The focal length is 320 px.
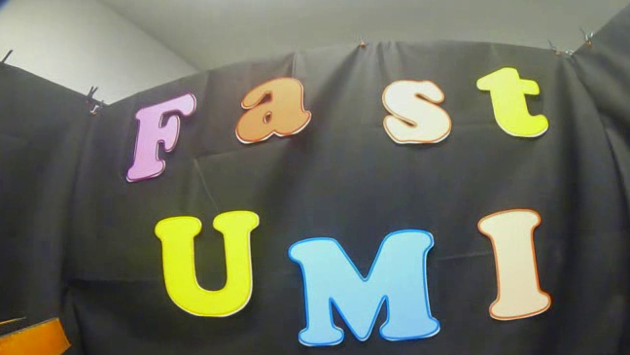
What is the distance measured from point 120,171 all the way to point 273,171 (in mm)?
657

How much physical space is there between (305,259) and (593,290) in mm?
882

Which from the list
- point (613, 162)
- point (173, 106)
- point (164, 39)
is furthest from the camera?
point (164, 39)

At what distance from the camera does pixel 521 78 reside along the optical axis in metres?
1.026

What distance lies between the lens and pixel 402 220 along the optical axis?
826 mm

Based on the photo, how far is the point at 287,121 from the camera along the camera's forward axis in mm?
1042

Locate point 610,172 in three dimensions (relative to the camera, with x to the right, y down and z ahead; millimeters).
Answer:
(1006, -95, 742)

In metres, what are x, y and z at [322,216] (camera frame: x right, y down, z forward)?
(0.020, 0.123, 0.875)

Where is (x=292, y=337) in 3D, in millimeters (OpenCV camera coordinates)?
(-75, 477, 740)

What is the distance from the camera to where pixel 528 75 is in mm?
1032

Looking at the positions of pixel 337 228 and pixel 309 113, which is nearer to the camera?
pixel 337 228

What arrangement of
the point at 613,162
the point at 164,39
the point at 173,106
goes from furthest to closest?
the point at 164,39 → the point at 173,106 → the point at 613,162

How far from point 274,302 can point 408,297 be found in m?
0.367

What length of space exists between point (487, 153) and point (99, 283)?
56.25 inches

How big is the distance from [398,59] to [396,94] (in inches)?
9.79

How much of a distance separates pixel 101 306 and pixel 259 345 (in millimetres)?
650

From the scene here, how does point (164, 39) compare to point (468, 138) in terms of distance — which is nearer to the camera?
point (468, 138)

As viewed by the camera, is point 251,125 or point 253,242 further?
point 251,125

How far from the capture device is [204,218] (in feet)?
3.039

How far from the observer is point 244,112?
1095 mm

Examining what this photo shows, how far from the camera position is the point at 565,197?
762mm

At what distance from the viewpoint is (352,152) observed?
0.954 m

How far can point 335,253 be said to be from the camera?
0.818 m
